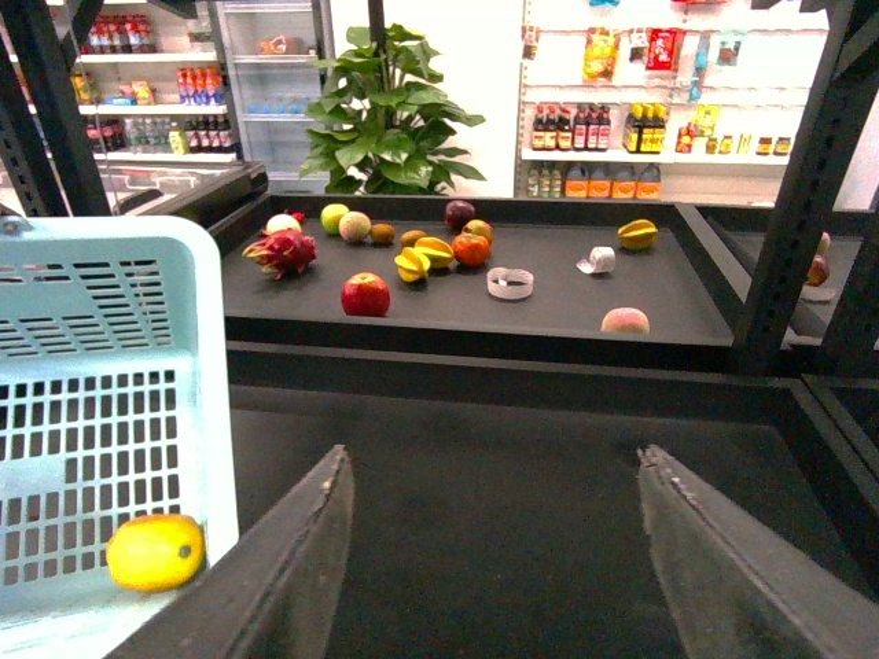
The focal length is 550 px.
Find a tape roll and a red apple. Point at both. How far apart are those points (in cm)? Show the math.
Tape roll: at (508, 282), depth ≈ 116.7 cm
Red apple: at (364, 293), depth ≈ 103.9 cm
Difference across the image ≈ 29.1 cm
Depth difference = 116.7 − 103.9 = 12.8 cm
Distance = √(difference across the image² + depth difference²) = √(29.1² + 12.8²) = 31.8 cm
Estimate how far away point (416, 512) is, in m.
0.65
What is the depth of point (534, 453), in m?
0.73
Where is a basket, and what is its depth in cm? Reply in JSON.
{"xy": [111, 342], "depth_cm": 48.1}
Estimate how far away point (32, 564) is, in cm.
46.2
